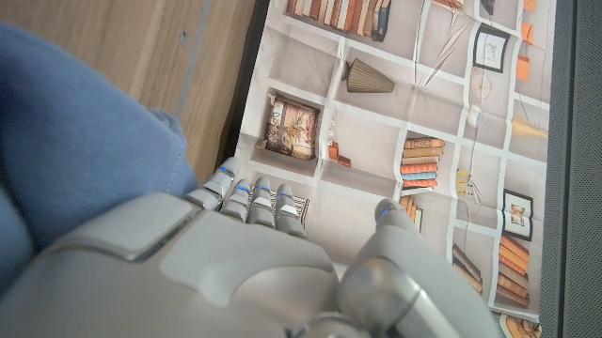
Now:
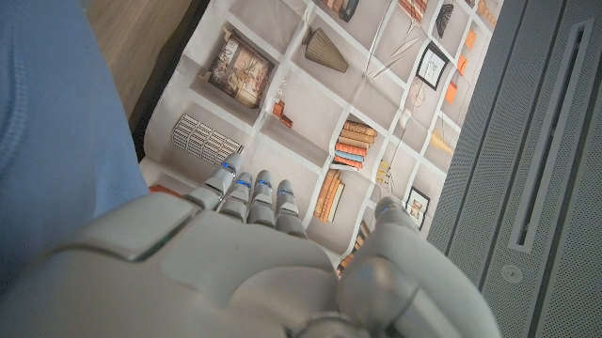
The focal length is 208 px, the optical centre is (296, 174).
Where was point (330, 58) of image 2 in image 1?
[374, 83]
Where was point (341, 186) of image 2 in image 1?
[419, 212]
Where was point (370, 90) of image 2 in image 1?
[424, 99]
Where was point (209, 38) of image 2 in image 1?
[258, 109]
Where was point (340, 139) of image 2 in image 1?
[403, 161]
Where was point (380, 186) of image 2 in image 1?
[464, 199]
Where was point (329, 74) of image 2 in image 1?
[376, 99]
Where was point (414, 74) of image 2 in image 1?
[471, 65]
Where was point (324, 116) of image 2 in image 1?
[380, 143]
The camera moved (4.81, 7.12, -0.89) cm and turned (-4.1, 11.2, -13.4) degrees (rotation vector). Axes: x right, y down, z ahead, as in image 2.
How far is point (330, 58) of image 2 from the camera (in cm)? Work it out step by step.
Match in image 1: (374, 83)
Lens distortion: small, but non-square pixels can throw off triangulation
Depth ~ 54.0 cm
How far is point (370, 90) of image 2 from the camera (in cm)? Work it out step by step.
Match in image 1: (424, 99)
Lens distortion: small, but non-square pixels can throw off triangulation
Depth ~ 58.5 cm
